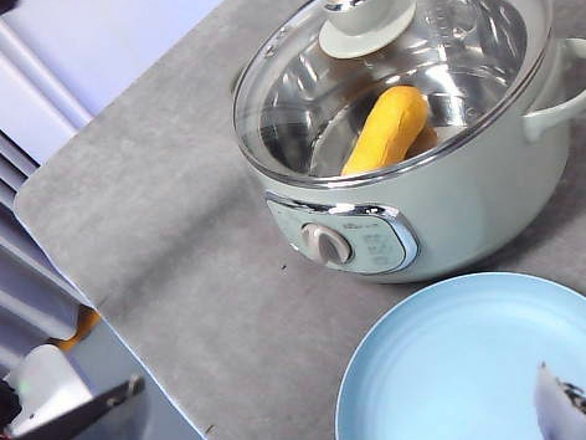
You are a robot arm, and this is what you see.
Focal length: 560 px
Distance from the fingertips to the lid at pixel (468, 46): 41.0 cm.
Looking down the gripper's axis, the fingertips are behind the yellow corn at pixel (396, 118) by 35.0 cm.
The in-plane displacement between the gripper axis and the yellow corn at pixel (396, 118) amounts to 4.0 cm to the right and 3.4 cm up.
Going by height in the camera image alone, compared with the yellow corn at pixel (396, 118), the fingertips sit lower.
